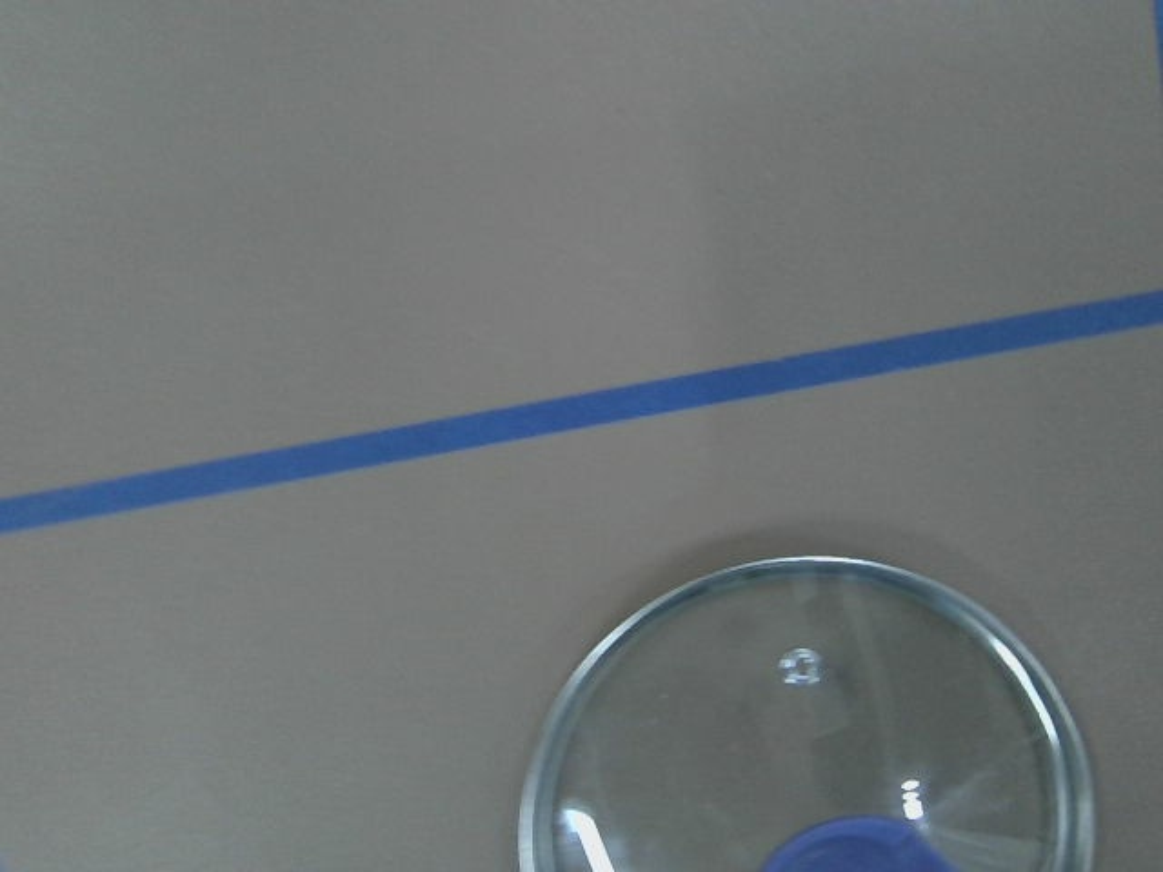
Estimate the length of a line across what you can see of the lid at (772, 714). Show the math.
Physical span ≈ 16.1 cm
Edges: (551, 714), (1067, 714)
Apparent span = 1067 - 551 = 516 px
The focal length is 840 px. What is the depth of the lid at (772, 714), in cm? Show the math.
Depth = focal length · physical span / apparent span = 840 · 16.1 / 516 = 26.2 cm
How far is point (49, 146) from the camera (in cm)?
24.1
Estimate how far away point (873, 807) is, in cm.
26.5
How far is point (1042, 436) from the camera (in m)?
0.257
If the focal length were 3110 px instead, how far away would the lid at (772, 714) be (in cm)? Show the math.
Depth = focal length · physical span / apparent span = 3110 · 16.1 / 516 = 97.0 cm
